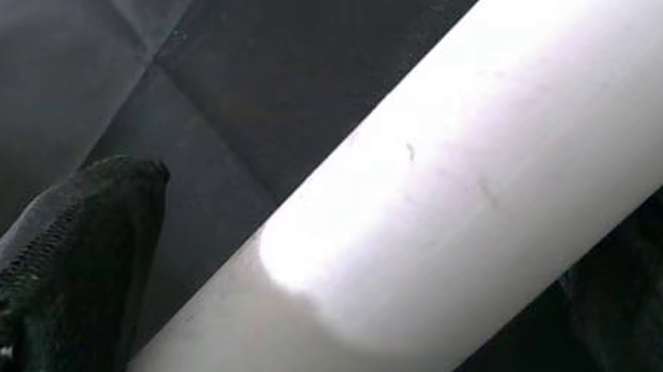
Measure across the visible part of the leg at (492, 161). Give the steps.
Real size ≈ 3.1 cm
Opposite edges: (406, 78), (586, 252)
Apparent size = sqrt((586 - 406)^2 + (252 - 78)^2) = 250 px
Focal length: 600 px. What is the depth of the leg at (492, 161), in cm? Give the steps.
Depth = focal length * real size / apparent size = 600 * 3.1 / 250 = 7.4 cm
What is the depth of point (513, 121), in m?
0.07
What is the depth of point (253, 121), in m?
0.16
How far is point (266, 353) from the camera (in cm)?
7.3
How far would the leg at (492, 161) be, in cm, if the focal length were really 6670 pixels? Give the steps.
Depth = focal length * real size / apparent size = 6670 * 3.1 / 250 = 82.7 cm
